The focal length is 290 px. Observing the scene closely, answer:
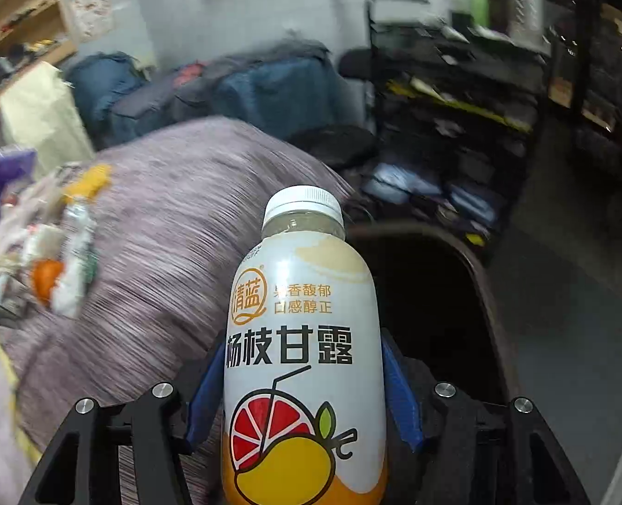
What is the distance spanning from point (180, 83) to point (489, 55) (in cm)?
86.2

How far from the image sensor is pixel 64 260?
0.289 meters

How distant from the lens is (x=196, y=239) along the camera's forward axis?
22.0 cm

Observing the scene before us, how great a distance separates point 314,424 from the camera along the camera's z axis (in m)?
0.070

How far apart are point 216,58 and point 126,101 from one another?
1.106 meters

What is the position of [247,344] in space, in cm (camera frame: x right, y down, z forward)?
(-2.1, 3.0, 8.7)

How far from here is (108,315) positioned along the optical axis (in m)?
0.171

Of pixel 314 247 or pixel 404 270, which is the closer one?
pixel 314 247

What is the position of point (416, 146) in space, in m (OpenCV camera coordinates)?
(0.233, -0.237, 0.571)

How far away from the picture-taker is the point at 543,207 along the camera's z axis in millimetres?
1176

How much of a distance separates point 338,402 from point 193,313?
152mm

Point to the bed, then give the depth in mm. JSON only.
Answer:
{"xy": [156, 261], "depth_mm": 202}

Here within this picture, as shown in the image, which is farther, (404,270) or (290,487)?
(404,270)

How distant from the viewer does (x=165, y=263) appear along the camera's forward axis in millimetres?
202

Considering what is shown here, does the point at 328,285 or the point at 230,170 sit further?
the point at 230,170

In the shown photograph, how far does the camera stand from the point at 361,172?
0.655m

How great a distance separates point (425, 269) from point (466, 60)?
1.245 feet

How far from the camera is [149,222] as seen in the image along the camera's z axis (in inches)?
9.15

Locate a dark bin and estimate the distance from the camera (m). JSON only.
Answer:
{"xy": [434, 298], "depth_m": 0.284}
